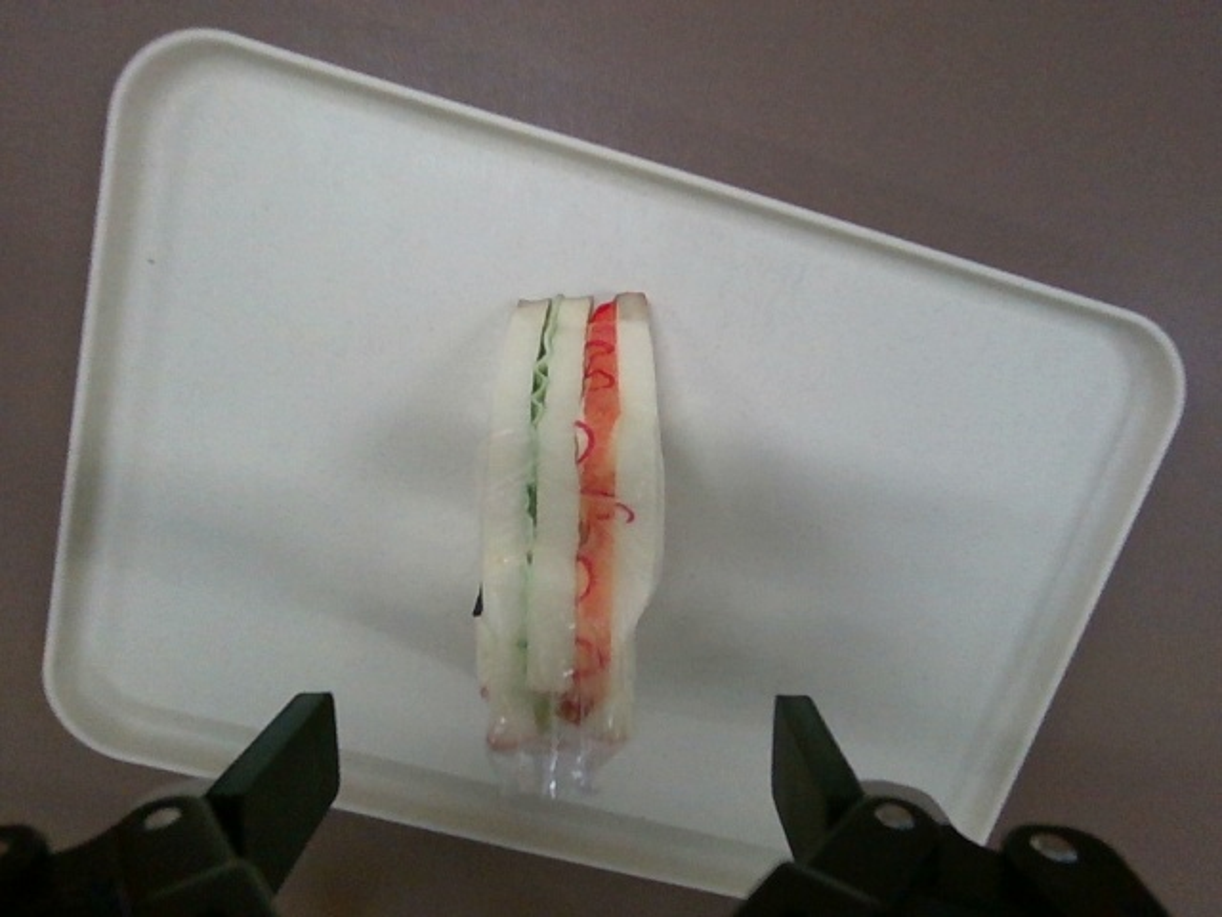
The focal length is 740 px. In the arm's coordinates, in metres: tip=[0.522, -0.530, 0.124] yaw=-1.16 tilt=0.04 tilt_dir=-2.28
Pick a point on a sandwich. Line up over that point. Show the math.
Sandwich: pixel (566, 526)
Where the gripper would land: (565, 661)
Gap right in the picture ≈ 0.000 m
Gap up in the picture ≈ 0.027 m
Picture right, in the arm's axes = (cos(yaw), sin(yaw)) = (cos(-1.16), sin(-1.16)) = (0.399, -0.917)
Picture up, in the arm's axes = (-sin(yaw), cos(yaw)) = (0.917, 0.399)
Move = gap right * picture right + gap up * picture up = 0.000 * (0.399, -0.917) + 0.027 * (0.917, 0.399) = (0.025, 0.011) m
Target = tip + move = (0.522, -0.530) + (0.025, 0.011) = (0.547, -0.519) m
Length of the move = sqrt(0.025^2 + 0.011^2) = 0.027 m
Lined up before moving (within 0.02 m)? 0.027 >= 0.02, so no
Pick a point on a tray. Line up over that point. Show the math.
Tray: pixel (915, 497)
Where the gripper would land: (565, 661)
Gap right in the picture ≈ 0.129 m
Gap up in the picture ≈ 0.016 m
Picture right, in the arm's axes = (cos(yaw), sin(yaw)) = (cos(-1.16), sin(-1.16)) = (0.399, -0.917)
Picture up, in the arm's axes = (-sin(yaw), cos(yaw)) = (0.917, 0.399)
Move = gap right * picture right + gap up * picture up = 0.129 * (0.399, -0.917) + 0.016 * (0.917, 0.399) = (0.066, -0.112) m
Target = tip + move = (0.522, -0.530) + (0.066, -0.112) = (0.588, -0.642) m
Length of the move = sqrt(0.066^2 + (-0.112)^2) = 0.130 m
Lined up before moving (within 0.02 m)? 0.130 >= 0.02, so no
